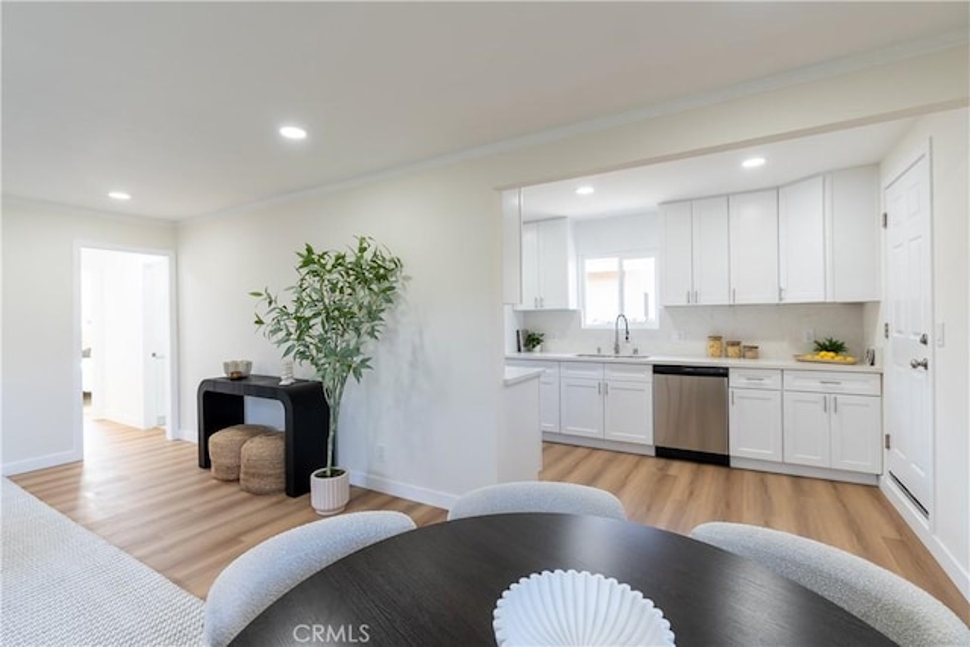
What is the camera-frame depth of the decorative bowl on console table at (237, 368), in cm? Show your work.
Opposite edges: (223, 370), (252, 368)
Real span across the line of sight ≈ 25.5 cm
Apparent span = √((252 − 223)² + (370 − 368)²) = 29 px
Focal length ≈ 440 px
Distance from the camera = focal length × real span / apparent span = 440 × 25.5 / 29 = 386.9 cm
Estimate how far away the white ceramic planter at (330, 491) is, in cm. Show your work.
Opposite edges: (330, 468), (330, 515)
Real span across the line of sight ≈ 31.9 cm
Apparent span = 515 − 468 = 47 px
Distance from the camera = focal length × real span / apparent span = 440 × 31.9 / 47 = 298.6 cm
